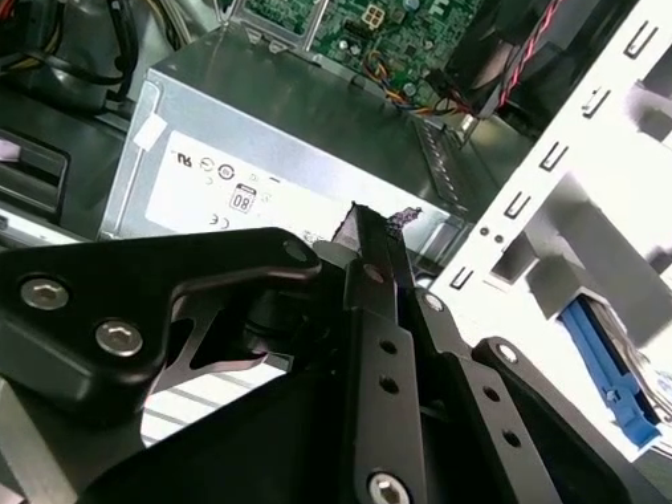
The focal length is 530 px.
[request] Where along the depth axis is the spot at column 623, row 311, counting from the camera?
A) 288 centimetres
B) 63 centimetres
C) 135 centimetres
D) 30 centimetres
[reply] D
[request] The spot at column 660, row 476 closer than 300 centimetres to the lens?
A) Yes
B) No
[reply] A
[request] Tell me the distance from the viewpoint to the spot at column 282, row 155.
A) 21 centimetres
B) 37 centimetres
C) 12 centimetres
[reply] A
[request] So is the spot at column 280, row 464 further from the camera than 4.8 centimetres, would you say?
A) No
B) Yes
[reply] B
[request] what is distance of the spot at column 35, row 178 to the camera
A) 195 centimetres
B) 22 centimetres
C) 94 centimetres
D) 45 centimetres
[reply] B
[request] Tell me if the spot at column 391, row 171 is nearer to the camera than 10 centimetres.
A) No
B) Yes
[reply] A
